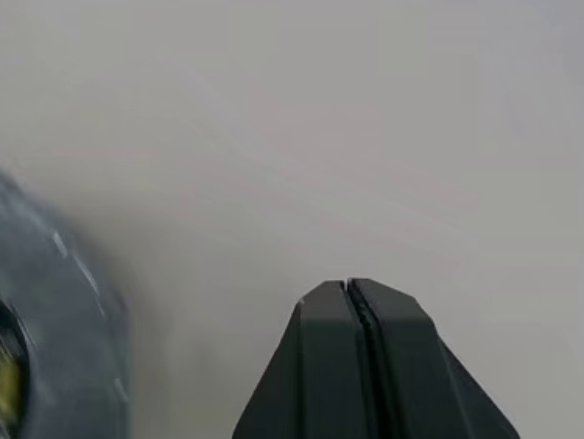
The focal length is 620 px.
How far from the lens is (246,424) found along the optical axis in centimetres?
6.5

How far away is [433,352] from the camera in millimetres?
70

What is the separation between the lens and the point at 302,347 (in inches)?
2.77

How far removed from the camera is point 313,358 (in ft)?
0.225

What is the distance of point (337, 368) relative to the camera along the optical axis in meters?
0.068

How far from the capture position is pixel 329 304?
0.082 metres

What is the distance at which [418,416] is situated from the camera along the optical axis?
63 millimetres
